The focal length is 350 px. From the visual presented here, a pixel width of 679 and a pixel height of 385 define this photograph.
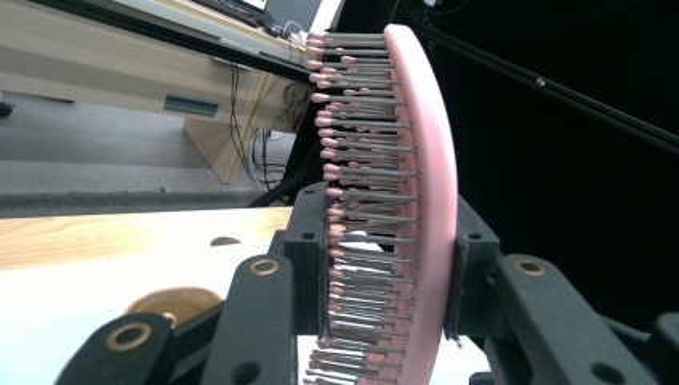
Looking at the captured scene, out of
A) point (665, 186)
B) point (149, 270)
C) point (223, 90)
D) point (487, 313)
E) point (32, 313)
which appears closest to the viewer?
point (487, 313)

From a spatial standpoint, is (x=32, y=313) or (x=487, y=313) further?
(x=32, y=313)

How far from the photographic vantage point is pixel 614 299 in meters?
0.930

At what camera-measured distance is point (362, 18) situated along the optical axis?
1.307 m

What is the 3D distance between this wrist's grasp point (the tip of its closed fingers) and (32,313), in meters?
0.316

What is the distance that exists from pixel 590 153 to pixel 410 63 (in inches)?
43.14

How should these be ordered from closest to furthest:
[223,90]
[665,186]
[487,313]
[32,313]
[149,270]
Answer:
[487,313] → [32,313] → [149,270] → [665,186] → [223,90]

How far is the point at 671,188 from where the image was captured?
837 mm

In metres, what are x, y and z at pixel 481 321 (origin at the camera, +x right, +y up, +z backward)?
(0.033, -0.030, -0.080)

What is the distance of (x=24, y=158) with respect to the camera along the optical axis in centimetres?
129.1

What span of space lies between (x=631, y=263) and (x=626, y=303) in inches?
4.28

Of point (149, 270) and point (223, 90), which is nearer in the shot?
point (149, 270)

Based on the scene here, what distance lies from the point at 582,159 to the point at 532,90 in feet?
0.826

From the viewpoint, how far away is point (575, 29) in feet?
3.238

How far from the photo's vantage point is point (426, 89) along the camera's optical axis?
8.4cm

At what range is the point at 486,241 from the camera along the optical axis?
0.077 metres

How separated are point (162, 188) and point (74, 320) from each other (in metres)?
1.338

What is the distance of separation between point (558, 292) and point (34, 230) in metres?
0.464

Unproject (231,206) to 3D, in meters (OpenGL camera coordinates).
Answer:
(-0.499, -0.067, -1.621)

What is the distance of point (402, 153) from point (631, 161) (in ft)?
3.558

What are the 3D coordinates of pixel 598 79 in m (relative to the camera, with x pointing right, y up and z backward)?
(0.705, 0.305, -0.932)

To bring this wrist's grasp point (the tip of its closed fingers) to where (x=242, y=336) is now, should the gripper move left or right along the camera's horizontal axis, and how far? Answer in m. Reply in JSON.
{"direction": "left", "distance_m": 0.026}

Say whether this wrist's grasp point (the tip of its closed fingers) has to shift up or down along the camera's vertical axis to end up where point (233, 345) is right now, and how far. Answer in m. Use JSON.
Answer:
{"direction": "down", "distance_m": 0.017}

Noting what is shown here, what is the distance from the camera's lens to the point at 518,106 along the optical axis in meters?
1.087

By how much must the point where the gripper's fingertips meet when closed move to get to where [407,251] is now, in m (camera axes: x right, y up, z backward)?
(0.007, -0.008, 0.024)

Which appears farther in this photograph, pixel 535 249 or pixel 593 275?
pixel 535 249

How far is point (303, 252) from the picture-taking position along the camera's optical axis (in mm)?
80
